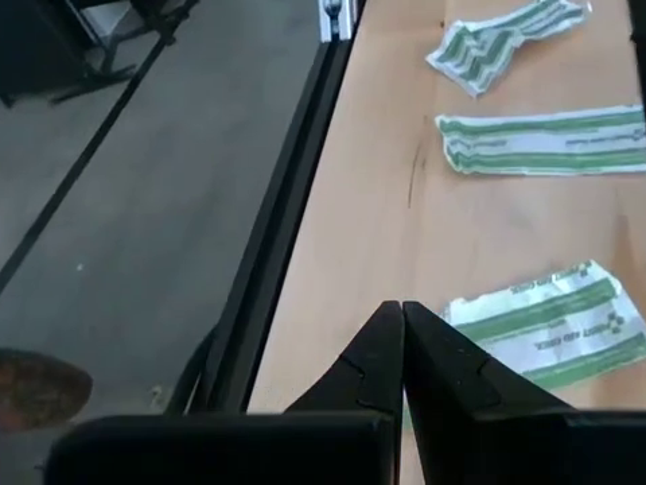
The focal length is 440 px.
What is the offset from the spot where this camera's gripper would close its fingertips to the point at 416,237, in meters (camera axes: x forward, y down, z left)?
(0.058, -0.020, -0.015)

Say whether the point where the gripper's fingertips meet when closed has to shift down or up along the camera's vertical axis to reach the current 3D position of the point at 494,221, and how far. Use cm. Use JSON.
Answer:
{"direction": "up", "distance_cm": 2.6}

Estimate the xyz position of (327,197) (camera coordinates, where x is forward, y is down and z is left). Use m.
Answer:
(0.192, -0.020, -0.003)

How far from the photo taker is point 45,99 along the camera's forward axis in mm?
2261

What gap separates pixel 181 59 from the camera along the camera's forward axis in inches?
80.74

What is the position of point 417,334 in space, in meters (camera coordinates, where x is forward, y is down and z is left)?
(0.082, 0.018, -0.018)

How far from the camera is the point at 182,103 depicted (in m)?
1.796

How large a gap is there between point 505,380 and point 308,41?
0.268 meters

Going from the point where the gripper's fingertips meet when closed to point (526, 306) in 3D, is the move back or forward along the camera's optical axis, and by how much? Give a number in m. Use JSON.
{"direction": "forward", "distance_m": 0.027}

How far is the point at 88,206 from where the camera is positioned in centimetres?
158.9

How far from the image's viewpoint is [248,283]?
0.179 m

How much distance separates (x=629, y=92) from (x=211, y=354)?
0.201 meters

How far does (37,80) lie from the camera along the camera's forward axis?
2.317 m

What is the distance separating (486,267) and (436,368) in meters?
0.090

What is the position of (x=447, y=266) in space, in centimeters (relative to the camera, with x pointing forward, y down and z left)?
(15.5, 0.9, -4.6)

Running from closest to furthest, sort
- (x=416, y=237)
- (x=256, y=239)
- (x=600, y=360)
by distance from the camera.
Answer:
(x=600, y=360)
(x=416, y=237)
(x=256, y=239)

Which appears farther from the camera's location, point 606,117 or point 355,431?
point 606,117

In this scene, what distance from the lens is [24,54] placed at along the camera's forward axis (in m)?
2.217

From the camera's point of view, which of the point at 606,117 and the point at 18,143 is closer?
the point at 606,117

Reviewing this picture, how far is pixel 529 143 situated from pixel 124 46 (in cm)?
263.9

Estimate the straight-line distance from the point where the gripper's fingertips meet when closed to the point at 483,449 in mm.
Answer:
57

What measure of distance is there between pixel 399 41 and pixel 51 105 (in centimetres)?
243.1

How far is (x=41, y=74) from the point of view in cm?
229.4

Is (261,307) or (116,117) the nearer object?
(261,307)

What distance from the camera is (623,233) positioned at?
0.459ft

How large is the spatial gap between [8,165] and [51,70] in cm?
58.7

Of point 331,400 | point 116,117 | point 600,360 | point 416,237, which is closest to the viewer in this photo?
point 331,400
